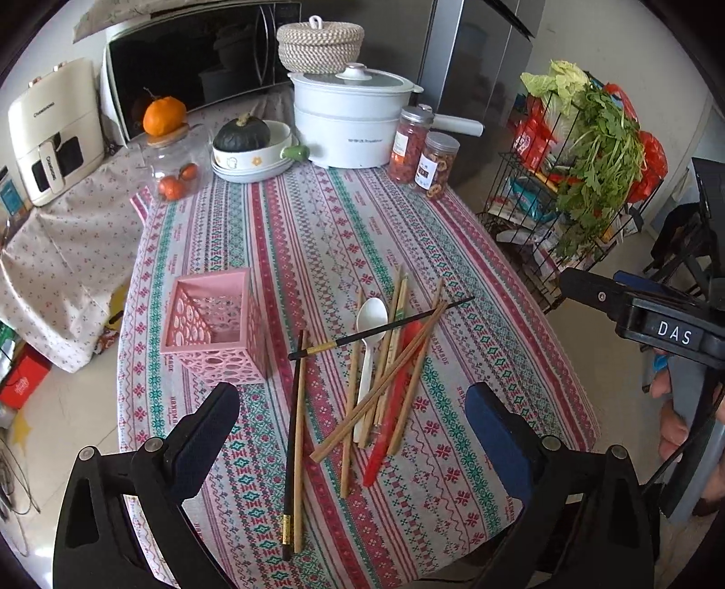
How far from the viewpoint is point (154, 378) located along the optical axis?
256 millimetres

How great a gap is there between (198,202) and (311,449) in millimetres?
438

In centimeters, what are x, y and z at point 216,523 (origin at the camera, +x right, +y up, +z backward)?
(-13.3, -21.1, -18.2)

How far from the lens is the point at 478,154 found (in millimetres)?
1000

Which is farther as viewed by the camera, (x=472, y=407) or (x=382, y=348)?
(x=382, y=348)

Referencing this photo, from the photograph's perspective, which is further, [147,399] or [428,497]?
[147,399]

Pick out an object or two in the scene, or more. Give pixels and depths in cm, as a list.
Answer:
- chopsticks (376,385): 27.2 cm
- pink holder (218,326): 28.6 cm

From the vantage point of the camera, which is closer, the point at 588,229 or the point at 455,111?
the point at 588,229

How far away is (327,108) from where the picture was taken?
378 mm

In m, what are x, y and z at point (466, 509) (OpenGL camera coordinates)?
(0.112, -0.203, -0.207)

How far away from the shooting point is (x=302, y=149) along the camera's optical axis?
16.21 inches

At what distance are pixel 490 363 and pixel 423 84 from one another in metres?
0.659

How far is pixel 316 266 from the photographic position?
366 mm

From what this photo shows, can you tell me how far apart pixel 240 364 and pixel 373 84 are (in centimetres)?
48.7

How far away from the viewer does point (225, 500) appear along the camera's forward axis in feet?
0.654

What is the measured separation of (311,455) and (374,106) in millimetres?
496

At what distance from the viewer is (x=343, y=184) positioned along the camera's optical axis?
47.3 cm

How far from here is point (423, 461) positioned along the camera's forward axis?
23.9cm
